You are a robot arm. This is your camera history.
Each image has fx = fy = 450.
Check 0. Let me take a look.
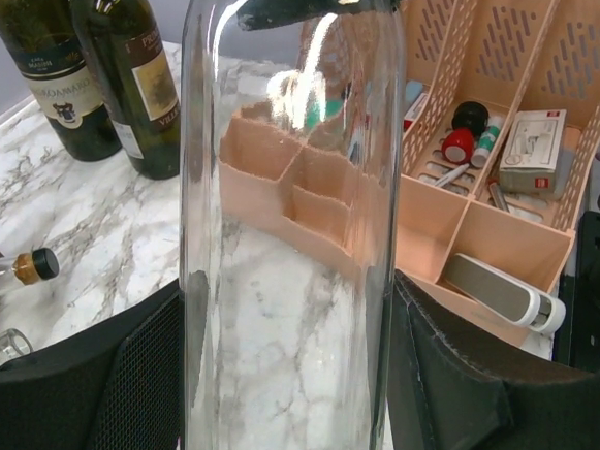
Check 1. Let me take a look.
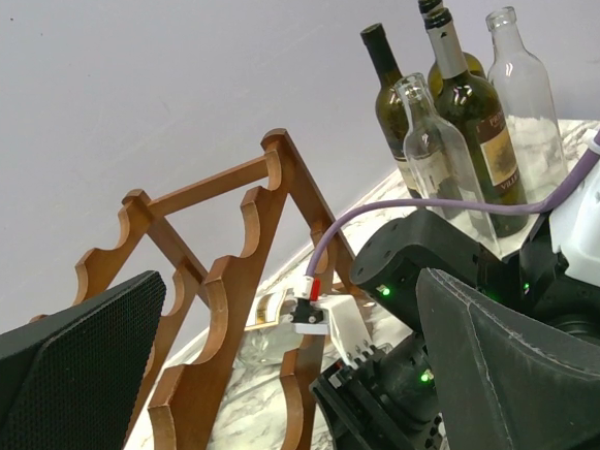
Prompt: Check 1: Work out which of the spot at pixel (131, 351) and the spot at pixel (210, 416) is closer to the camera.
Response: the spot at pixel (131, 351)

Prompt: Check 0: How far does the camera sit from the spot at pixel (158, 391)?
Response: 0.096 m

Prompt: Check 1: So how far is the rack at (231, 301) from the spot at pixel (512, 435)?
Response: 0.238 m

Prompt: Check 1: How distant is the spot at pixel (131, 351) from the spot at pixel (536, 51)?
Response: 0.811 m

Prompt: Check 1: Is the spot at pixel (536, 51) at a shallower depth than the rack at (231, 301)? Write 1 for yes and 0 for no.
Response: 0

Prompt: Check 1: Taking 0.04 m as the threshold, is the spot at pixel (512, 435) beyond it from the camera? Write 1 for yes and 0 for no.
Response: 1

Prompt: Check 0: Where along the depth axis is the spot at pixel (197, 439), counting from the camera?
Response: 0.109 m

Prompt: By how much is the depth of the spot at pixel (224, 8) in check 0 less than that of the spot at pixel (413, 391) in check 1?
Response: 0.209 m

